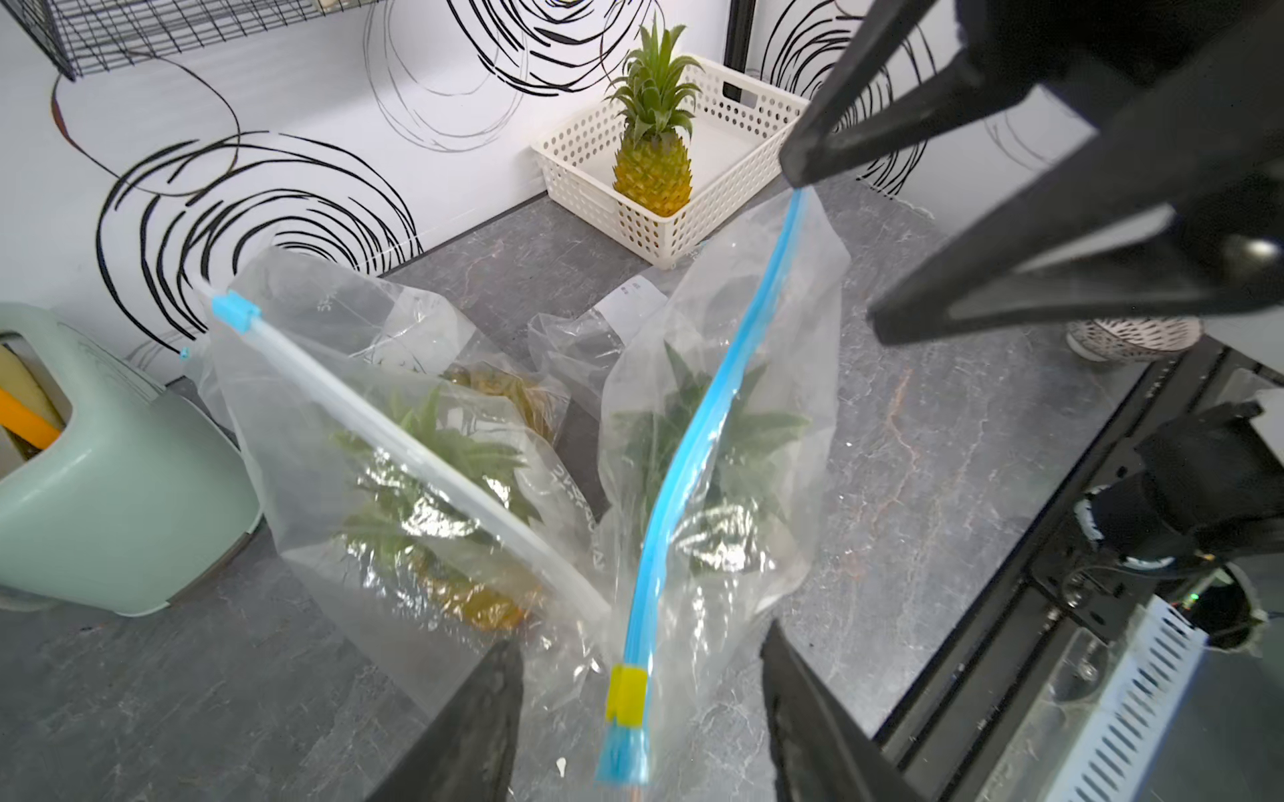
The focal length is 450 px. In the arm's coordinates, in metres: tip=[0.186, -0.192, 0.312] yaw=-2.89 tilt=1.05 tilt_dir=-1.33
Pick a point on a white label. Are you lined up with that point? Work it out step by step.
White label: at (635, 299)
Where the gripper would land if lowered vertically: (636, 675)
Gap right in the picture ≈ 0.001 m
Gap up in the picture ≈ 0.355 m
Picture right, in the arm's axes = (cos(yaw), sin(yaw)) = (cos(-2.89), sin(-2.89)) = (-0.969, -0.249)
Picture up, in the arm's axes = (-sin(yaw), cos(yaw)) = (0.249, -0.969)
Move = gap right * picture right + gap up * picture up = 0.001 * (-0.969, -0.249) + 0.355 * (0.249, -0.969) = (0.087, -0.344) m
Target = tip + move = (0.186, -0.192) + (0.087, -0.344) = (0.273, -0.536) m
Distance to move = sqrt(0.087^2 + (-0.344)^2) = 0.355 m
Lined up (within 0.02 m)? 0.355 >= 0.02, so no
